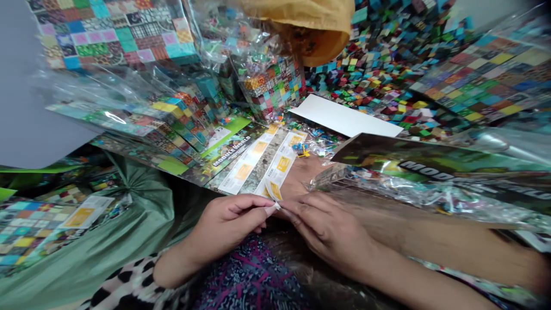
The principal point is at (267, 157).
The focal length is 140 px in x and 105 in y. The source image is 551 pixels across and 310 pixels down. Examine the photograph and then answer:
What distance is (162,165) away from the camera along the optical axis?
32.0 centimetres

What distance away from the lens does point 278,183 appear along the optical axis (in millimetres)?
280

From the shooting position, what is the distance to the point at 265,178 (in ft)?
0.843

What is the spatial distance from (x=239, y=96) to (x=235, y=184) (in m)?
0.307

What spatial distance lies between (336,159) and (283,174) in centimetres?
15.9

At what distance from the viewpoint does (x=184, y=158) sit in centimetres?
27.5

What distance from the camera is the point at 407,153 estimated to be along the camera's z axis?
12.0 centimetres

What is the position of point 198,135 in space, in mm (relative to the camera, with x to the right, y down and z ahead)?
(-150, -62, 297)

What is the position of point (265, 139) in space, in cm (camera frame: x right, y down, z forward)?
(-0.7, -6.2, 36.9)

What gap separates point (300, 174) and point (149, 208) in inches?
18.67

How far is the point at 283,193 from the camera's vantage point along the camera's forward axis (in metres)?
0.286

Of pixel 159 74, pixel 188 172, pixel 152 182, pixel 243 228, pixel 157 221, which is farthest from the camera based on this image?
pixel 152 182

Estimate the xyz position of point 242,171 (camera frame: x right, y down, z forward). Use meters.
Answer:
(-0.058, 0.045, 0.315)

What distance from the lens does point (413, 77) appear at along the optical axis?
1.510 feet

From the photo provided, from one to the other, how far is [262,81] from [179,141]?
0.756 feet

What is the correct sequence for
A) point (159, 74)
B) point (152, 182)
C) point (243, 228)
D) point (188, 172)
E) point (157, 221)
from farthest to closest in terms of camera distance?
1. point (152, 182)
2. point (157, 221)
3. point (188, 172)
4. point (159, 74)
5. point (243, 228)

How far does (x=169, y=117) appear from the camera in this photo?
0.212 meters

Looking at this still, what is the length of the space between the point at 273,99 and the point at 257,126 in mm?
98

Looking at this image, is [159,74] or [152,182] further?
[152,182]

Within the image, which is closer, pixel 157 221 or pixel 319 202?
pixel 319 202

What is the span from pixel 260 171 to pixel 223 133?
0.173 m

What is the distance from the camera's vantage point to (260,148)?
0.350 m

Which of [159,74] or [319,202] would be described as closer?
[319,202]
